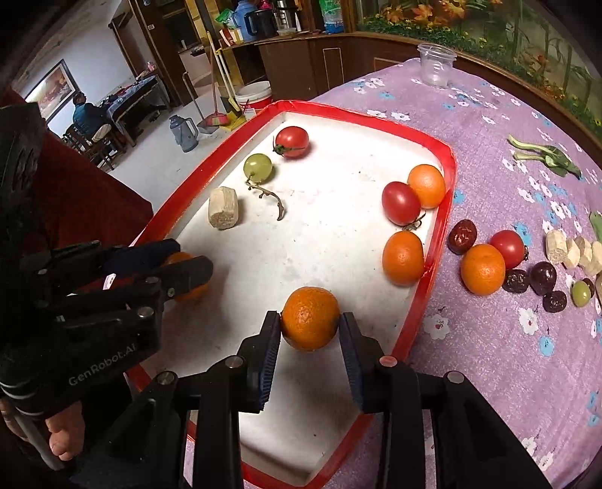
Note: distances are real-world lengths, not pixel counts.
### Measure how far point column 289, row 307 and point column 170, row 241 are from each other.
approx 0.102 metres

### Can you tell me which is farther away, point column 179, row 113 or point column 289, row 307?
Point column 179, row 113 lies farther out.

### Please report the distance between the lens and point column 171, row 181.
Looks like 1.553 metres.

